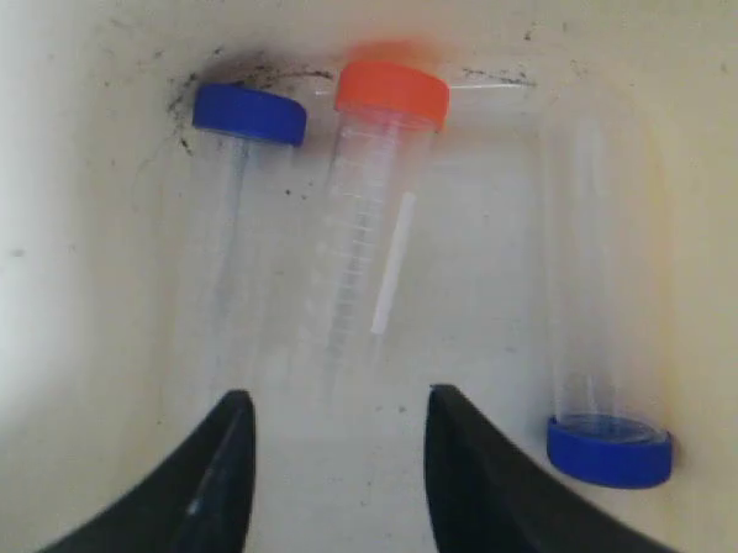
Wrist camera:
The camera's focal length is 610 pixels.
### Forward distance along the gripper's axis, fingertips to the blue-capped tube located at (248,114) in cm?
8.8

### Is the blue-capped tube left or right of the gripper, and by how much in cm?
left 2.6

